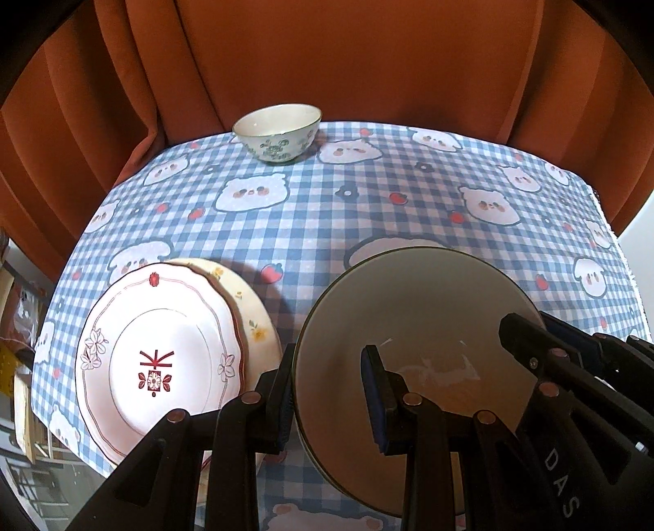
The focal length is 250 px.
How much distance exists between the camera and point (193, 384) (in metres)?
0.160

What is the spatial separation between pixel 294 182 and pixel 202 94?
0.934ft

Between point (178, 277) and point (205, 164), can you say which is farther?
point (205, 164)

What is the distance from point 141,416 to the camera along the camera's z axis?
14.2 cm

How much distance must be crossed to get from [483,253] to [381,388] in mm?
246

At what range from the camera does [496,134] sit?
14.53 inches

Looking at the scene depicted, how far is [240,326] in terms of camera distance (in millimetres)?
167

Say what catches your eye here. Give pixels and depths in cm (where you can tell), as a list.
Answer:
- small green-flowered bowl (278, 133)
- large cream bowl (413, 311): 13.8 cm
- cream flowered plate (254, 311): 17.4 cm

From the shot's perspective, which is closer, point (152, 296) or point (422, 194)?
point (152, 296)

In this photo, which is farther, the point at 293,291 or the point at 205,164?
the point at 205,164

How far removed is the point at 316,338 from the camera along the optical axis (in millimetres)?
114

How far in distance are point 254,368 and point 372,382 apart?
9.1 centimetres

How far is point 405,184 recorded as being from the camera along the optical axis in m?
0.311

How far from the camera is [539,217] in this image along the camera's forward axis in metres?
0.290

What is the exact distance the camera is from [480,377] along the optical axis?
0.119m

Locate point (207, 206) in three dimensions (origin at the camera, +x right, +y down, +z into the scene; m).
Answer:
(-0.163, -0.106, 0.297)

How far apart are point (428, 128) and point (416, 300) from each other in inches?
17.33

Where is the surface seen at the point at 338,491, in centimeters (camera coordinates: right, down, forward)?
(0.7, 15.7, 14.4)
